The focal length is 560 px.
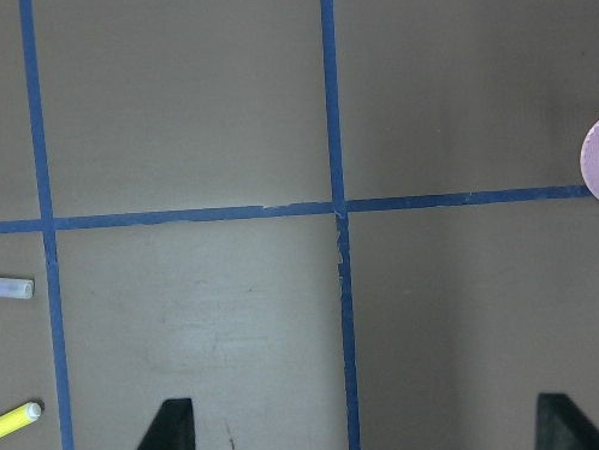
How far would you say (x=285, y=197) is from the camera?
45.5 cm

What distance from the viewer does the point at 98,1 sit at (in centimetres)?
44.4

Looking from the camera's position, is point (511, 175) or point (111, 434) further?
point (111, 434)

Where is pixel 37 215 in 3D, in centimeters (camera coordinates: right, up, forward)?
(-21.4, 0.8, 46.4)

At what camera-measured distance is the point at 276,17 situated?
1.443ft

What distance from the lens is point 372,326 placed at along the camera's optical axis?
1.524ft

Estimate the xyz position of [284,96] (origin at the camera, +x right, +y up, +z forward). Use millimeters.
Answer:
(-12, 104, 446)

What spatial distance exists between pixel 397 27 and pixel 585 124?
171 mm

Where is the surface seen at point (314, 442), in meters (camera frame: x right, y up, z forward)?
(0.013, -0.183, 0.477)

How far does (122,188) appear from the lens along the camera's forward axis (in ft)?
1.507

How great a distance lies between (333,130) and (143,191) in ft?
0.534

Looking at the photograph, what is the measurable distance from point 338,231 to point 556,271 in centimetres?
18.3

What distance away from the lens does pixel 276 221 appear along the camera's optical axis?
458 mm

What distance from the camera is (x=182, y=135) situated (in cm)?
45.3

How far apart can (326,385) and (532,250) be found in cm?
20.4

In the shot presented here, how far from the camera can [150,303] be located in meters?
0.469

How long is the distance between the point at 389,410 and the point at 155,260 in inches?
9.13

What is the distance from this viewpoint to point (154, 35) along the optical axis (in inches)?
17.52

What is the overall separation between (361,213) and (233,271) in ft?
0.379
